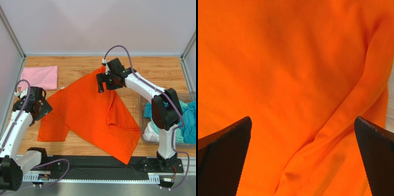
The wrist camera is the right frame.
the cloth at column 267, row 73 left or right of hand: Left
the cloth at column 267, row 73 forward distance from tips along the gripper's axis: 0.090 m
